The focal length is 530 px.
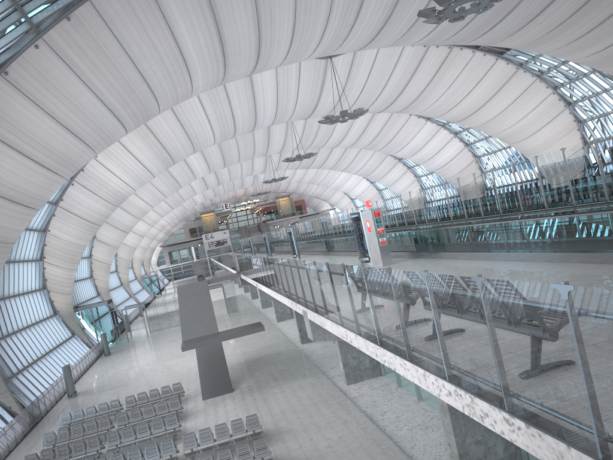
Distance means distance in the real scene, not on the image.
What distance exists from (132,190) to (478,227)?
124 feet

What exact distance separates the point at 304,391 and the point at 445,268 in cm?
1152

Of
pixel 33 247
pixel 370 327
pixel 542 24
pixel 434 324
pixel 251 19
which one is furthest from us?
pixel 33 247

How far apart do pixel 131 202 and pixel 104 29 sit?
1554 inches

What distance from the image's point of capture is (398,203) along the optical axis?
70.8 feet

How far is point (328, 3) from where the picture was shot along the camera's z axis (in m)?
26.5

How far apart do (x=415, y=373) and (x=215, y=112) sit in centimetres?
3910

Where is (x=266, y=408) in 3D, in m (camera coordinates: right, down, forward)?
(-1.61, 7.11, 21.19)

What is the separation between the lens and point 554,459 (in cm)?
358

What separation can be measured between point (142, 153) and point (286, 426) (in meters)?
29.1

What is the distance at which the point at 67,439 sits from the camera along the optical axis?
2123 centimetres

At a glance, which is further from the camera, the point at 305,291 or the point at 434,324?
the point at 305,291

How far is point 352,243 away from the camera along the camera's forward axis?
23.9 m

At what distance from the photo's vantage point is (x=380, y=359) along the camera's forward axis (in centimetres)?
702

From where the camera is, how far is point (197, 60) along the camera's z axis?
86.4 ft

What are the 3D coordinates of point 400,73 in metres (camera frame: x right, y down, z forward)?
(7.97, -13.27, 45.17)

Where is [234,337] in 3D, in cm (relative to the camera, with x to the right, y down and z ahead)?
(-310, 462, 2280)

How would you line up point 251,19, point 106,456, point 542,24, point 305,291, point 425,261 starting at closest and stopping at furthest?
point 305,291
point 425,261
point 106,456
point 251,19
point 542,24

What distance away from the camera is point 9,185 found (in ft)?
79.8

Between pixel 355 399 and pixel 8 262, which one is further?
pixel 8 262

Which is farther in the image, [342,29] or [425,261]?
[342,29]

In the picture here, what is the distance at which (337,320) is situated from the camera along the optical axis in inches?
349

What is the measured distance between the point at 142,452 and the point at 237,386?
661 centimetres
